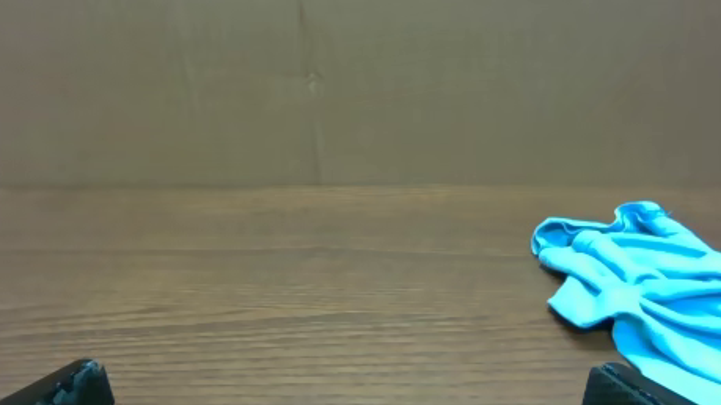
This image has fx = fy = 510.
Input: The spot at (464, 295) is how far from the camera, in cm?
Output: 42.5
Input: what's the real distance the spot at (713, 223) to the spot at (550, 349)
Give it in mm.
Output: 275
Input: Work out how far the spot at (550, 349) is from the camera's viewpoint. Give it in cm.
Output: 36.3
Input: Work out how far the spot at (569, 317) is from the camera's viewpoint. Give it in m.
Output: 0.373
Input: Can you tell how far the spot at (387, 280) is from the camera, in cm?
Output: 45.2
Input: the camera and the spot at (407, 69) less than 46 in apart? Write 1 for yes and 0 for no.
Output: 1
